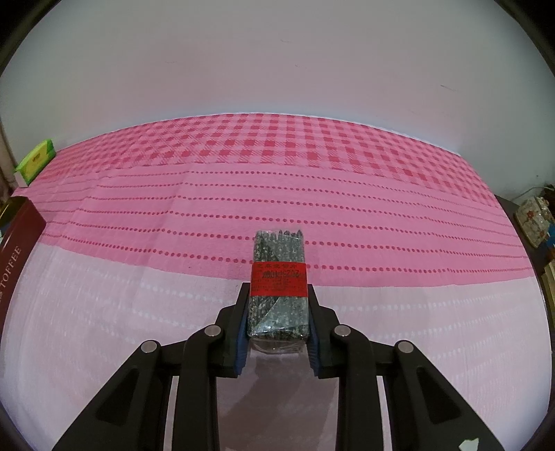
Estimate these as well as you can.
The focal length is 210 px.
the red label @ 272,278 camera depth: 4 inches
